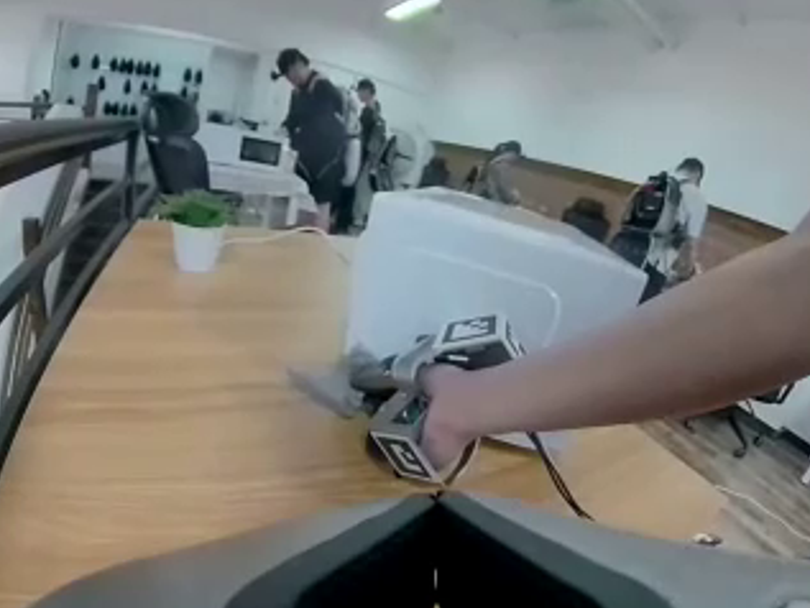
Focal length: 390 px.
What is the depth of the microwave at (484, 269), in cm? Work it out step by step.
Physical size: about 29.8 cm
Edges: (354, 274), (629, 265)
Size in the image = sqrt((629 - 354)^2 + (274 - 265)^2) = 275 px
Distance from the camera = focal length * physical size / size in the image = 390 * 29.8 / 275 = 42.3 cm
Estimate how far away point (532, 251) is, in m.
0.388
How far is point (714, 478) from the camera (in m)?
1.726
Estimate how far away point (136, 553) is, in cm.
22.1
